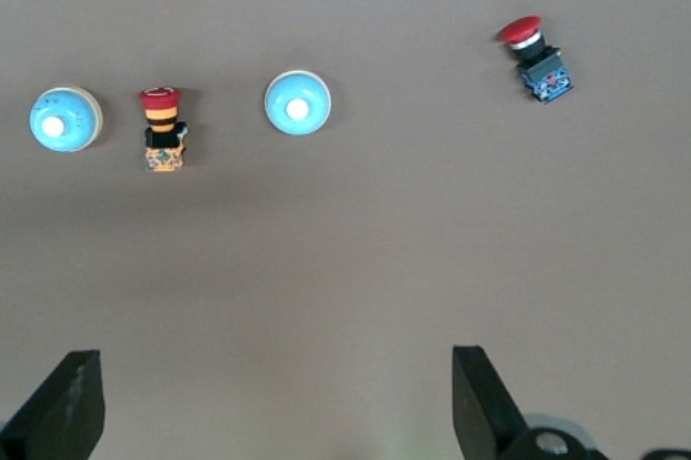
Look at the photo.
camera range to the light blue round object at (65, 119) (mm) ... 547
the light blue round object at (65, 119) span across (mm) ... 64
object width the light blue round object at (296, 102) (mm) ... 60
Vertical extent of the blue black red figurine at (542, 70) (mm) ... 30
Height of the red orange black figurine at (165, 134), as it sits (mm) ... 33
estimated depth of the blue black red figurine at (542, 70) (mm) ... 558
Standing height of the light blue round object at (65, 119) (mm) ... 43
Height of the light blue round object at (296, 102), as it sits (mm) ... 39
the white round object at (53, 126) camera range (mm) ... 545
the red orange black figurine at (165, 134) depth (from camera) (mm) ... 566
